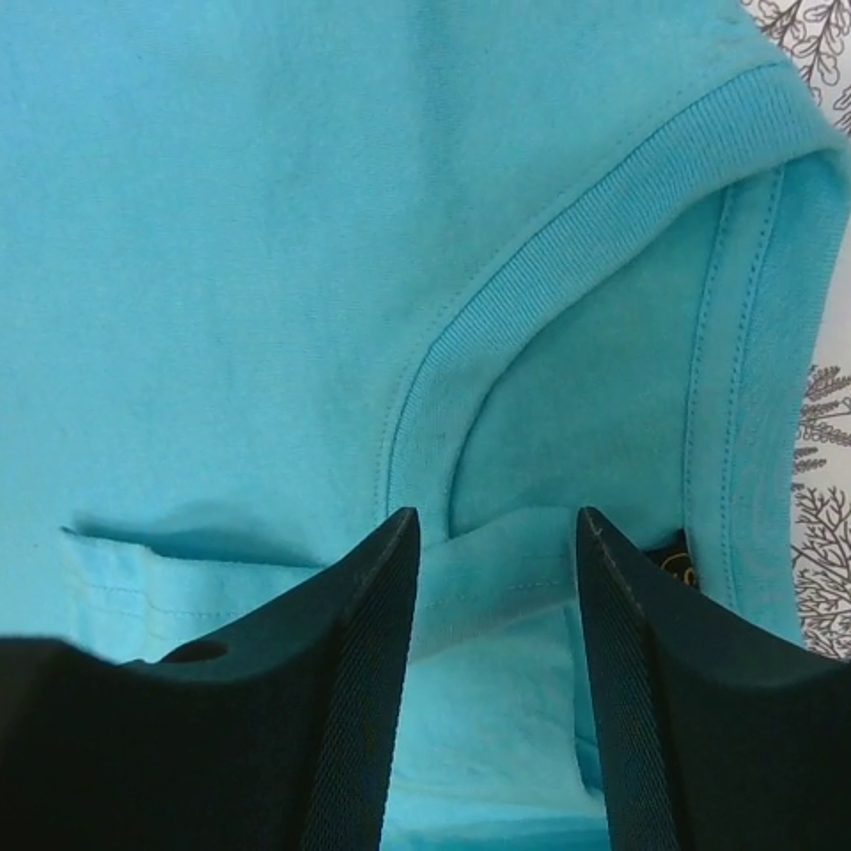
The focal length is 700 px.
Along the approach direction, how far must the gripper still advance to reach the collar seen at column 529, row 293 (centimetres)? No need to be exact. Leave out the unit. 3
